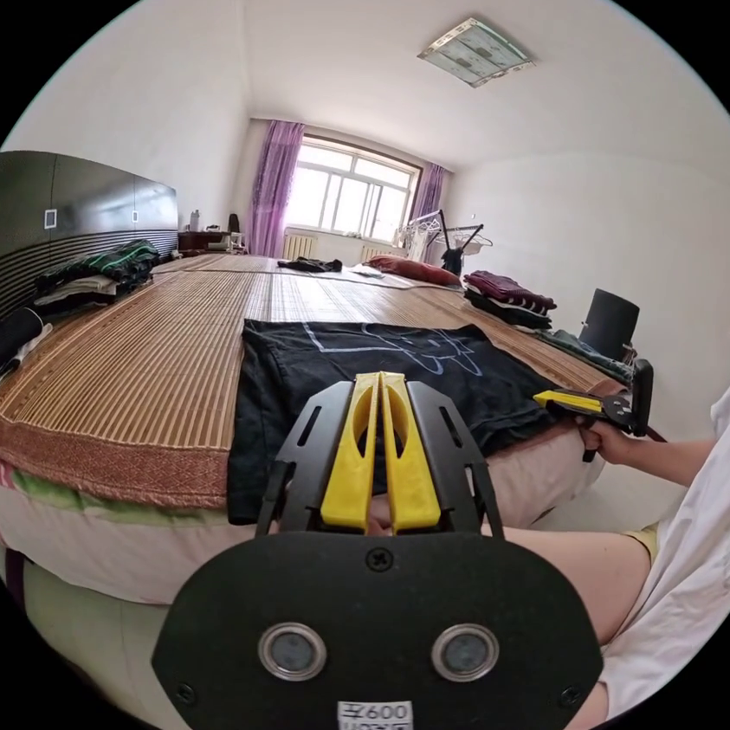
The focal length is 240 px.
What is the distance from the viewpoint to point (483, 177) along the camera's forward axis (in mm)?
3959

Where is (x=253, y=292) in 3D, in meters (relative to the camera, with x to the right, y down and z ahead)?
(-0.466, -0.303, 0.945)

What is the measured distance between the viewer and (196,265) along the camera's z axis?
1422mm

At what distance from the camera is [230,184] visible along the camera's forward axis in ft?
11.46

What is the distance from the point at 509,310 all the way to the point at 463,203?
16.328 feet

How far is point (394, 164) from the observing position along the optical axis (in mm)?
4650

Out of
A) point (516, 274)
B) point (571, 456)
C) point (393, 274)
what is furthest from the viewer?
point (516, 274)

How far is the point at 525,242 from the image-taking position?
3250 millimetres

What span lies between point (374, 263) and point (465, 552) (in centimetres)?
259.9

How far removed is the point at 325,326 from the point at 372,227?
5492mm

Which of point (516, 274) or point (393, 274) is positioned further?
point (516, 274)

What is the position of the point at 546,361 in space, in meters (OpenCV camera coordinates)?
(0.700, -0.019, 0.789)

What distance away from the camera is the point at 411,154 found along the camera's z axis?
177.92 inches

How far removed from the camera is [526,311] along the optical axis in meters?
1.21

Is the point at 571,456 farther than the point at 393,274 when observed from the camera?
No

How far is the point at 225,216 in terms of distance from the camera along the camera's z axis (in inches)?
147.59

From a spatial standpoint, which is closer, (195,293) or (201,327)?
(201,327)

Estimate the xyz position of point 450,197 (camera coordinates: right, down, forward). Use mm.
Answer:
(2027, -4101, 4980)

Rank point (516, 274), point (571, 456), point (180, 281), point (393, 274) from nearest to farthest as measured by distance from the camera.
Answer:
point (571, 456)
point (180, 281)
point (393, 274)
point (516, 274)

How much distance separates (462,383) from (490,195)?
17.437ft

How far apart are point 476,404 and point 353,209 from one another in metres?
5.76

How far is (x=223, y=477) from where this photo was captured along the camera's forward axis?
232mm

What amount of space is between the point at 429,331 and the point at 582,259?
338.7cm
